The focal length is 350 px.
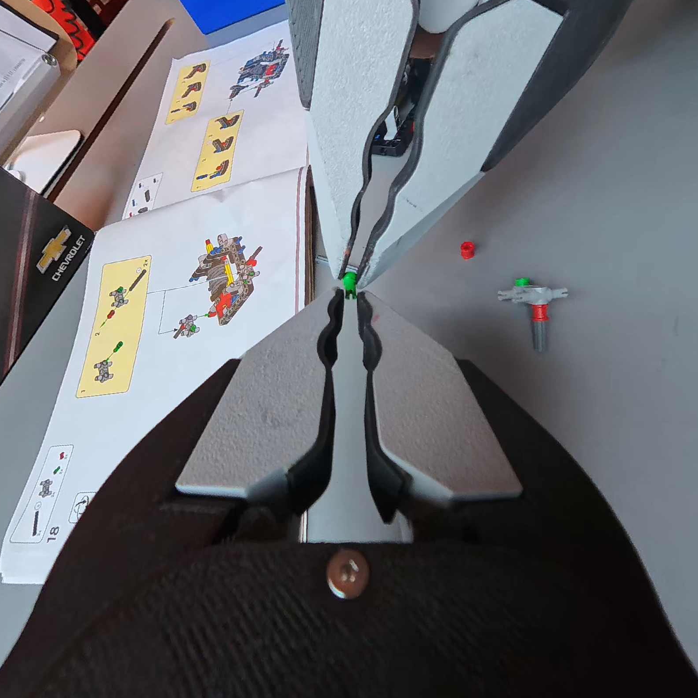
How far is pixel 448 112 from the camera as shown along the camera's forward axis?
0.334 feet

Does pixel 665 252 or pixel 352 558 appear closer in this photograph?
pixel 352 558

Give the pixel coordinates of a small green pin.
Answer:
[349,283]

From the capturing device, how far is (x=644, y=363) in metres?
0.157

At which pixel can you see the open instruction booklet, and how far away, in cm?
(186, 314), 24.7 cm

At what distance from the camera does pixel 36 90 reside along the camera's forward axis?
0.338m

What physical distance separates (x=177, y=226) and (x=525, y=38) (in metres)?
0.260

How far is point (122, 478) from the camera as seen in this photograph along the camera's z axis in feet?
0.224

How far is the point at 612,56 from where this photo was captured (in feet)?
0.732

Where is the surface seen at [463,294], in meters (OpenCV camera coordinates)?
(0.064, -0.032, 0.196)

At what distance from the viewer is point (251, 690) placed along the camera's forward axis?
0.043m

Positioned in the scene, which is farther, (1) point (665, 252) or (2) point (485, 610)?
(1) point (665, 252)

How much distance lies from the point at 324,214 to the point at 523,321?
0.381 ft

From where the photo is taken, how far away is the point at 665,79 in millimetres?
205

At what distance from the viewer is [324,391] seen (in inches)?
3.40

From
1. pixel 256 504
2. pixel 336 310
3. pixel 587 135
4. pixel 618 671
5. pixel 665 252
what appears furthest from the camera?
pixel 587 135

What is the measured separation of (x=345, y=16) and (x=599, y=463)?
18.3cm

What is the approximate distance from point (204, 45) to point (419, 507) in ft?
1.923

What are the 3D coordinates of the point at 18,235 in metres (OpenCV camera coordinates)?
(-0.262, -0.091, 0.277)

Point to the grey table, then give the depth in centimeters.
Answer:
(615, 406), 15.5 centimeters

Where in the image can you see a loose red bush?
(467, 250)
